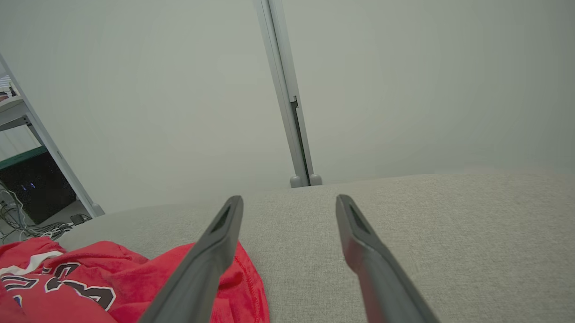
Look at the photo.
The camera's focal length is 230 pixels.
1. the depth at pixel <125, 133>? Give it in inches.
approximately 33 in
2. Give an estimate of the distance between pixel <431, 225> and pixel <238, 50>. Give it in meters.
approximately 0.63 m
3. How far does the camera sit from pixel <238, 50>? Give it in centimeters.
approximately 66 cm
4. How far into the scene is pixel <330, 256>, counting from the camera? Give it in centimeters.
approximately 25 cm
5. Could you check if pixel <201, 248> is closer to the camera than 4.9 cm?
no
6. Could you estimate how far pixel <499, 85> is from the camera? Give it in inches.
approximately 23 in
